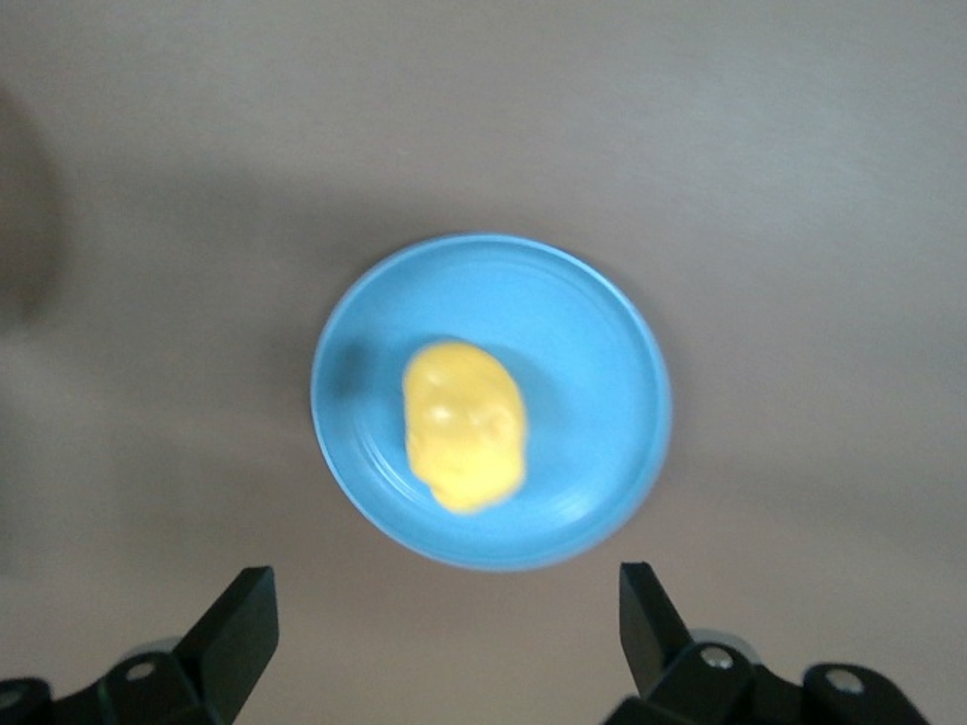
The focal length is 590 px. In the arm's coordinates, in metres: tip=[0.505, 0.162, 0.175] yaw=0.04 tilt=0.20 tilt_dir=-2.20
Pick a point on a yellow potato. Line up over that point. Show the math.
Yellow potato: pixel (464, 404)
Spot straight below the gripper: (495, 413)
Error right in the image ≈ -0.016 m
Error up in the image ≈ 0.005 m
Image right, in the arm's axes = (cos(yaw), sin(yaw)) = (cos(0.04), sin(0.04)) = (0.999, 0.040)
Image up, in the arm's axes = (-sin(yaw), cos(yaw)) = (-0.040, 0.999)
Move = error right × image right + error up × image up = -0.016 × (0.999, 0.040) + 0.005 × (-0.040, 0.999) = (-0.016, 0.004) m
Target = tip + move = (0.505, 0.162) + (-0.016, 0.004) = (0.489, 0.166) m
Length of the move = √((-0.016)² + 0.004²) = 0.016 m
Lined up already (within 0.02 m)? 0.016 < 0.02, so yes
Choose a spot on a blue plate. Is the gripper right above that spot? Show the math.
Blue plate: pixel (582, 355)
Spot straight below the gripper: (495, 413)
Error right in the image ≈ 0.044 m
Error up in the image ≈ 0.019 m
Image right, in the arm's axes = (cos(yaw), sin(yaw)) = (cos(0.04), sin(0.04)) = (0.999, 0.040)
Image up, in the arm's axes = (-sin(yaw), cos(yaw)) = (-0.040, 0.999)
Move = error right × image right + error up × image up = 0.044 × (0.999, 0.040) + 0.019 × (-0.040, 0.999) = (0.043, 0.021) m
Target = tip + move = (0.505, 0.162) + (0.043, 0.021) = (0.548, 0.183) m
Length of the move = √(0.043² + 0.021²) = 0.048 m
Lined up (within 0.02 m)? 0.048 ≥ 0.02, so no
